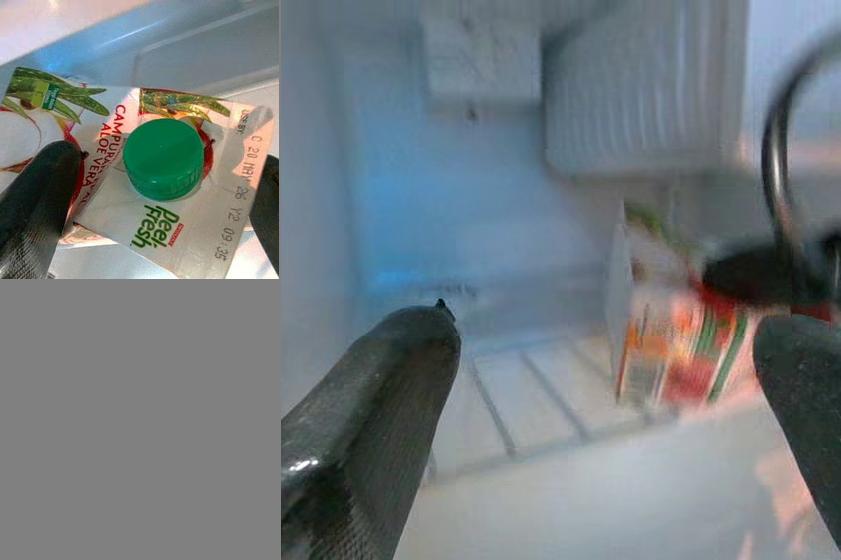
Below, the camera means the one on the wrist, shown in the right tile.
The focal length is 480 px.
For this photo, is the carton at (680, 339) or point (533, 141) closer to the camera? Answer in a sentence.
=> Of the carton at (680, 339) and point (533, 141), the lower depth value goes to the carton at (680, 339).
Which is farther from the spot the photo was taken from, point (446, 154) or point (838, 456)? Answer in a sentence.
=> Comparing point (838, 456) and point (446, 154), the more distant object is point (446, 154).
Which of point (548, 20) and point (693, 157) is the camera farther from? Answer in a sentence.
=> Measured from the camera, the farther of point (548, 20) and point (693, 157) is point (548, 20).
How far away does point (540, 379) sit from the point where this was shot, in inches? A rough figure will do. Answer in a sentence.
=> The camera's distance to point (540, 379) comes out to 10 inches.
